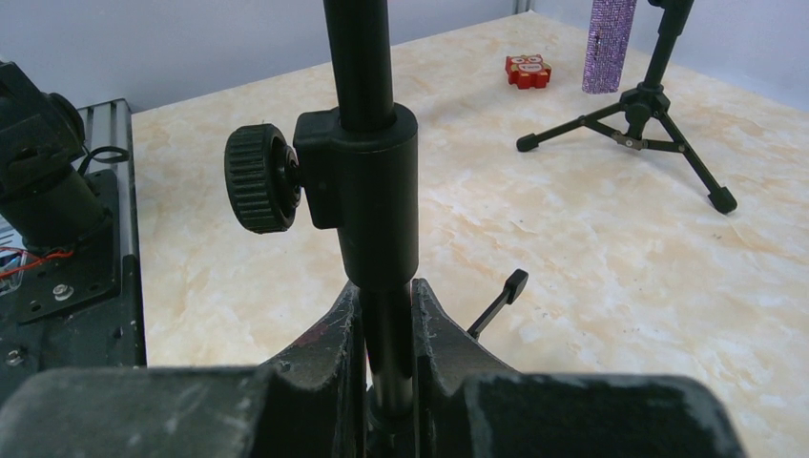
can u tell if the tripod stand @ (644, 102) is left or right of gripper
Relative to the end effector, the tripod stand @ (644, 102) falls on the right.
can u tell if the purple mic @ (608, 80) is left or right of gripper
Relative to the end effector, the purple mic @ (608, 80) falls on the right.
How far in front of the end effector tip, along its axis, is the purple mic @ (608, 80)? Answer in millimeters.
In the pointing direction, the distance still to close between the jaws and the purple mic @ (608, 80) is 310 millimeters.
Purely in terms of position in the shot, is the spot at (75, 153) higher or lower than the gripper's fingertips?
The spot at (75, 153) is higher in the shot.
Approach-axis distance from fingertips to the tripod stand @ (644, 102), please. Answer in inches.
Only counting the approach direction, the tripod stand @ (644, 102) is forward of the fingertip plane by 10.1 inches.
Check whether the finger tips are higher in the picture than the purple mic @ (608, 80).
No.
